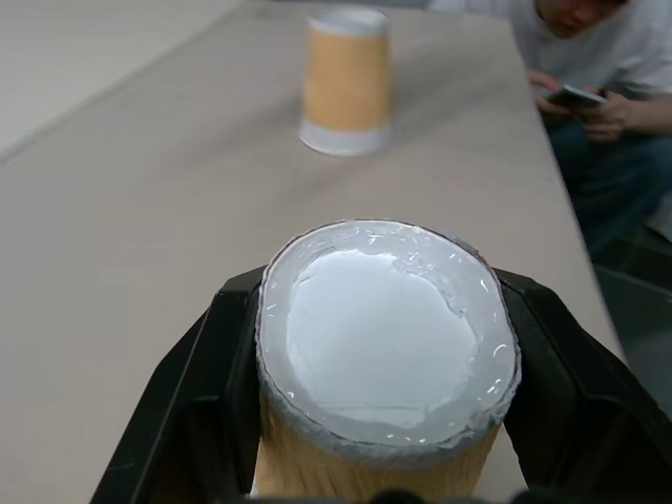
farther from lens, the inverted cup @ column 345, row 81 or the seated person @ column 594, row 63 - the seated person
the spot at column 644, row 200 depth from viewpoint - 0.887m
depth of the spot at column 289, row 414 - 0.062m
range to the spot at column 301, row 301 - 0.074m
